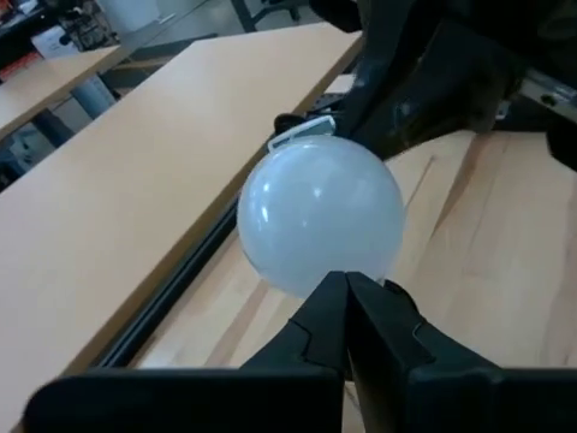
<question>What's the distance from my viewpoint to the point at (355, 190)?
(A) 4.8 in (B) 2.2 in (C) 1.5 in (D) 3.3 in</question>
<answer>A</answer>
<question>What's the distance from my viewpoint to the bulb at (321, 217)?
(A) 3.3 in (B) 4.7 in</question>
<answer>B</answer>
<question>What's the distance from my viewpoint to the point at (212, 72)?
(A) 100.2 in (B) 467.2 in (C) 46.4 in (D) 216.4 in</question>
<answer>C</answer>
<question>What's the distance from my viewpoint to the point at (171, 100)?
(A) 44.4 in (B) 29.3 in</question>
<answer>A</answer>
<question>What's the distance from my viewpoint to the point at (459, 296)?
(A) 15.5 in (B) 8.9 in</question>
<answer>A</answer>
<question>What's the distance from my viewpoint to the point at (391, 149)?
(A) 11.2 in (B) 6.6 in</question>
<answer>B</answer>
